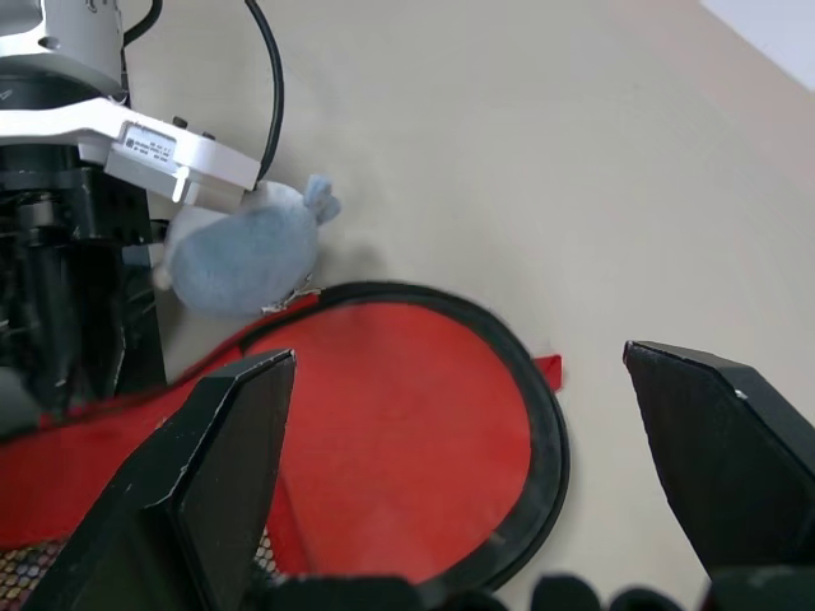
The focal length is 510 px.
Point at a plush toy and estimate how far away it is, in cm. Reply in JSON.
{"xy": [242, 264], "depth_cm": 25.6}
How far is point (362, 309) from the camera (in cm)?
30.2
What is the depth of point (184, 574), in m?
0.06
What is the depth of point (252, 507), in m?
0.08
